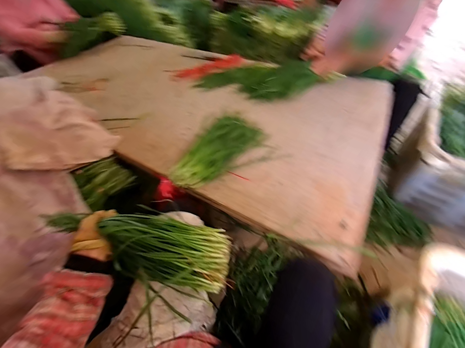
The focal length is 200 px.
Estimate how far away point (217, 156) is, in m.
0.645
